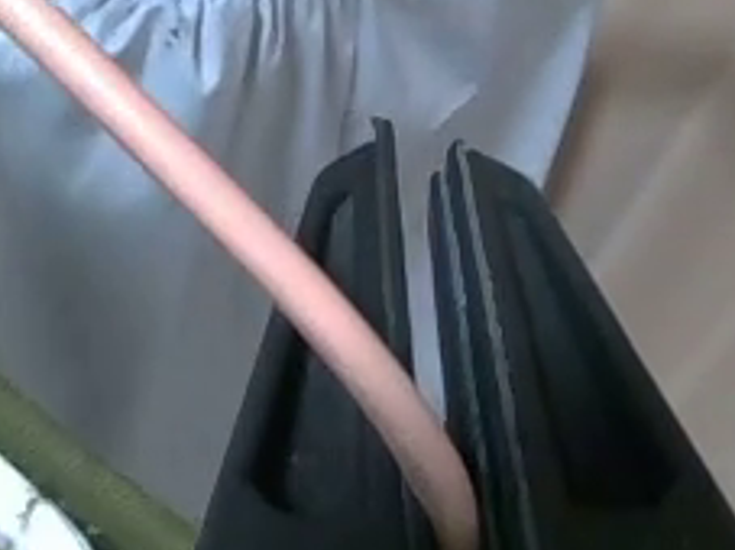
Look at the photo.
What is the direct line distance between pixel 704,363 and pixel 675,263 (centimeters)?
Somewhere around 9.0 centimeters.
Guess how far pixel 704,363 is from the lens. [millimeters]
Depth: 791 millimeters.
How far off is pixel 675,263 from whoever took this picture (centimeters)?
It's 75.3 centimeters away.
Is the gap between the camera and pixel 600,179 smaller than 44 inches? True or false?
True
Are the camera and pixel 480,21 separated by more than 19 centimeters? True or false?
True
